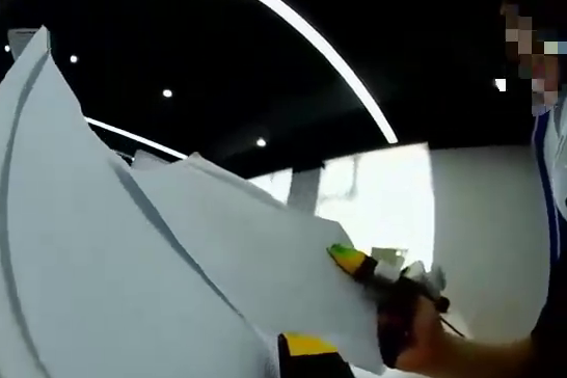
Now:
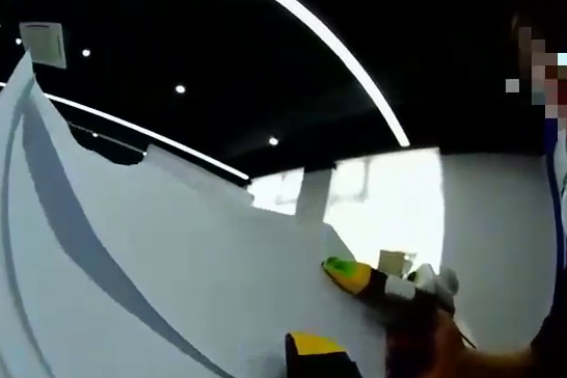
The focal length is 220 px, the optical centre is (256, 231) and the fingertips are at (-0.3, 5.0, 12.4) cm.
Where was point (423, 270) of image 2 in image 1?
[414, 266]
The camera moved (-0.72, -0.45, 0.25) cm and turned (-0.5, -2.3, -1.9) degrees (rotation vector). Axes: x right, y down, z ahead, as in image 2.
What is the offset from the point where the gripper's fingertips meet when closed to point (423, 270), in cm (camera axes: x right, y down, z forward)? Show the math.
Match in image 1: (414, 266)
Lens distortion: too large to triangulate
Depth ~ 22.1 cm
Right of the camera ~ 21.6 cm
Down from the camera ~ 5.0 cm
Offset = (right, down, depth) - fingertips = (21.6, 5.0, 22.1) - (-0.3, 5.0, 12.4) = (21.9, 0.0, 9.7) cm
Would closing now pinch that exact spot? no
